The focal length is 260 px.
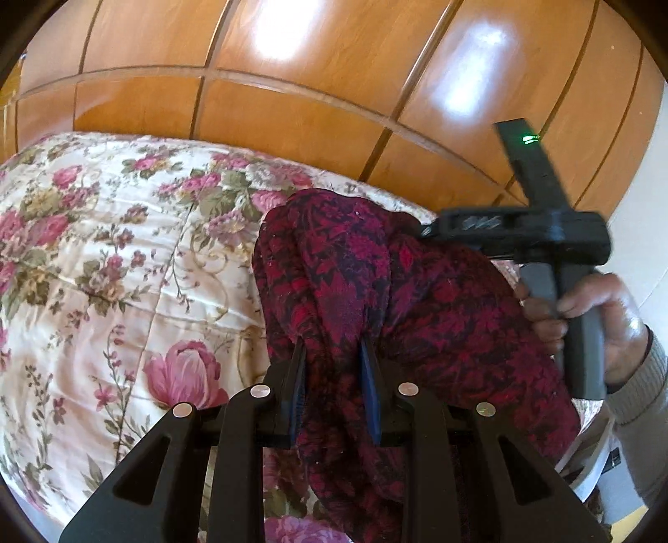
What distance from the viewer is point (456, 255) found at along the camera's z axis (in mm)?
152

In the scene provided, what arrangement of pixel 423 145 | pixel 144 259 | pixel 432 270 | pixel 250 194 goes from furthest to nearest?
1. pixel 423 145
2. pixel 250 194
3. pixel 144 259
4. pixel 432 270

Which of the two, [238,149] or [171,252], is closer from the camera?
[171,252]

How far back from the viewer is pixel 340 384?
0.110 meters

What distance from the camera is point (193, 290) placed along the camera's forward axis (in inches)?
7.36

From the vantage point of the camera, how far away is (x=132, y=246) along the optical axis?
18.6 centimetres

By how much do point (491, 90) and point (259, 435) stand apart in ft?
2.191

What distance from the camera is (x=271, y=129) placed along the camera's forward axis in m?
0.439

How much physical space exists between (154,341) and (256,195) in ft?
0.740

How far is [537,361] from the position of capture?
11.6 cm

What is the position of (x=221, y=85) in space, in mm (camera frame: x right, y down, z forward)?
(-214, -366, 354)

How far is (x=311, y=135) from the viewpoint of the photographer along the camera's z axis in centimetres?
45.9

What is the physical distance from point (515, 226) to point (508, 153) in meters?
0.065

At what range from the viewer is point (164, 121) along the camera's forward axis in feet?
1.230

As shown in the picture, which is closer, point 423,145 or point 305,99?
point 305,99

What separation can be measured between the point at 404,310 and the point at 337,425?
71mm

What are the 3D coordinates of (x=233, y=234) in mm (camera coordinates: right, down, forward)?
(-105, -45, 252)
